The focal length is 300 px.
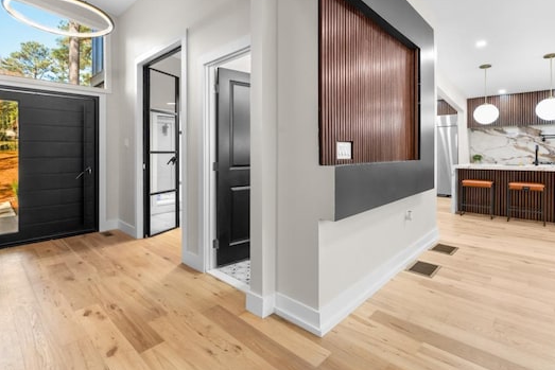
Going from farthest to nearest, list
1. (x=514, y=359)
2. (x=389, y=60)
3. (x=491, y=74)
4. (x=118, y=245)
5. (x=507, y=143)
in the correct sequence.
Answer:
(x=507, y=143)
(x=491, y=74)
(x=118, y=245)
(x=389, y=60)
(x=514, y=359)

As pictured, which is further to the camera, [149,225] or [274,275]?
[149,225]

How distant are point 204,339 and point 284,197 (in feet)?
3.51

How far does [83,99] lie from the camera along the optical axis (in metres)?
4.21

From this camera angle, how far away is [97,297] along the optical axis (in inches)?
91.6

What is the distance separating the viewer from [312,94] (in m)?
1.97

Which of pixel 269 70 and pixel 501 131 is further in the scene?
pixel 501 131

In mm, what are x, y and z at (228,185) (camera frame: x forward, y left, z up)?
(3096, 518, -2)

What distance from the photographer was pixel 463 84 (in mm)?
7580

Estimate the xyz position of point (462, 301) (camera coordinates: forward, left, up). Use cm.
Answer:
(250, -145, -93)

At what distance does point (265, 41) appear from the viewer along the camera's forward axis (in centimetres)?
210

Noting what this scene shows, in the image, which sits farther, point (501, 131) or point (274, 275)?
point (501, 131)

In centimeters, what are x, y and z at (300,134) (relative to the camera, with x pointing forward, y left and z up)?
(205, -15, 34)

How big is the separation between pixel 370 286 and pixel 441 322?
0.55m

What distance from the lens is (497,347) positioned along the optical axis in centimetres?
190

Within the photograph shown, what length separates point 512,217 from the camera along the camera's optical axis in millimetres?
5937

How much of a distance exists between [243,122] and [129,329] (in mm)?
2181

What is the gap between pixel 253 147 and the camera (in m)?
2.16

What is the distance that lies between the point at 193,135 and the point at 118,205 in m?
2.41

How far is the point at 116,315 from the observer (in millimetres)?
2072

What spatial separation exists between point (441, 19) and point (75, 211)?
225 inches

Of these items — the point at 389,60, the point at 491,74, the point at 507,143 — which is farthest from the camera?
the point at 507,143

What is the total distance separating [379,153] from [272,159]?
102 cm
